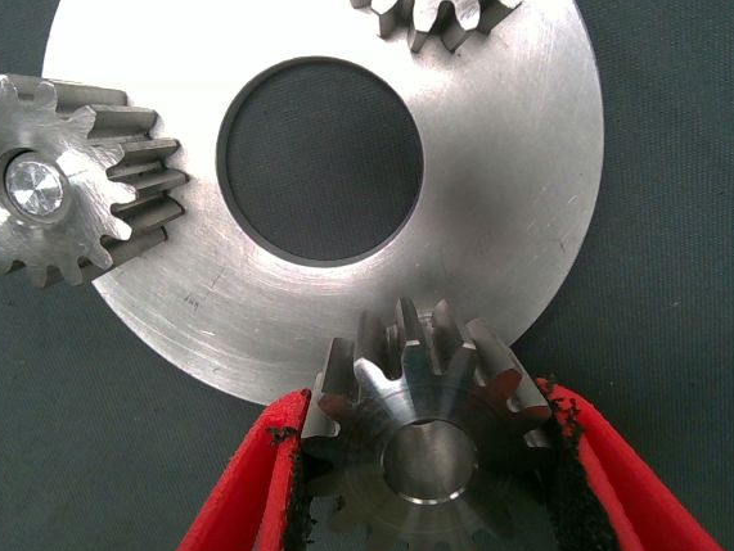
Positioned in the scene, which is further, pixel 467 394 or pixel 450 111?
pixel 450 111

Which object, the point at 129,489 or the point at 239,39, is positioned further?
the point at 129,489

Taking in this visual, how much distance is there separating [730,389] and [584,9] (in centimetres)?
11.7

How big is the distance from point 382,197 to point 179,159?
52 millimetres

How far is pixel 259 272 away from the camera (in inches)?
5.18

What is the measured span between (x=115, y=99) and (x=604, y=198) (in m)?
0.124

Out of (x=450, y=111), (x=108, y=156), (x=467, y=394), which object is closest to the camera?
(x=467, y=394)

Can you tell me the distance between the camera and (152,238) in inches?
4.79

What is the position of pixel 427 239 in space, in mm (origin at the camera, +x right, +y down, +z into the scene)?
(16, -9, 127)

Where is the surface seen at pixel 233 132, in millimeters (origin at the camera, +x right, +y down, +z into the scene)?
(-34, -37, 128)

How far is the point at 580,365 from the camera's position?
0.465ft

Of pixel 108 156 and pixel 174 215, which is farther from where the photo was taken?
pixel 174 215

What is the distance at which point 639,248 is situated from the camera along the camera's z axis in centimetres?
13.2

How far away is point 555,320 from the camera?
0.137 meters

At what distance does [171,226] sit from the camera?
128 millimetres

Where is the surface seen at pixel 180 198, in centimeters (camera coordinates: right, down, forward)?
(-4.7, -2.0, 12.6)

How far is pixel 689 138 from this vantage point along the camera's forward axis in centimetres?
12.5

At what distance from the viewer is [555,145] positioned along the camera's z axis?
120 mm

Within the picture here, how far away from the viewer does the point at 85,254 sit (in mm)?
103

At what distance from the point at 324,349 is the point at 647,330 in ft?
0.303

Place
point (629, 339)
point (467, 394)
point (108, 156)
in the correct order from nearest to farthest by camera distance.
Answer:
1. point (467, 394)
2. point (108, 156)
3. point (629, 339)

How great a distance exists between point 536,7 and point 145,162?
9.7 centimetres

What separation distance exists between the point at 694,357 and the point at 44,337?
190 mm
